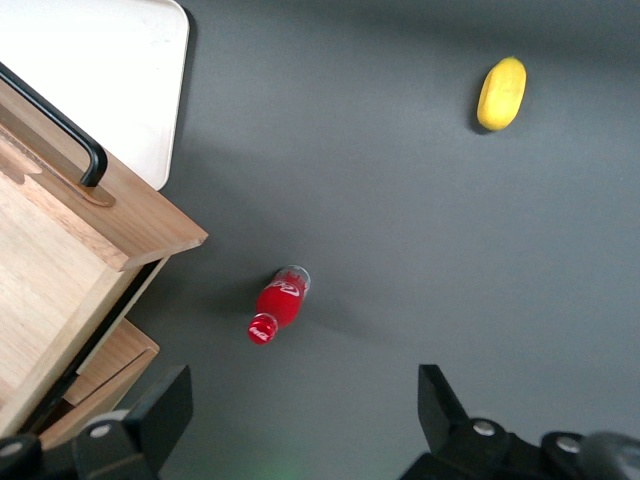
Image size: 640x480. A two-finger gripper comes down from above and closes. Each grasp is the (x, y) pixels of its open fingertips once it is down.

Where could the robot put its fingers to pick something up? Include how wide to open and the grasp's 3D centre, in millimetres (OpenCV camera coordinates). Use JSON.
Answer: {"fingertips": [[472, 89], [523, 101]], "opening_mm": 68, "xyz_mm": [226, -190, 502]}

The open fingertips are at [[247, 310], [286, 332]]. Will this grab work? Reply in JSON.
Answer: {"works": true}

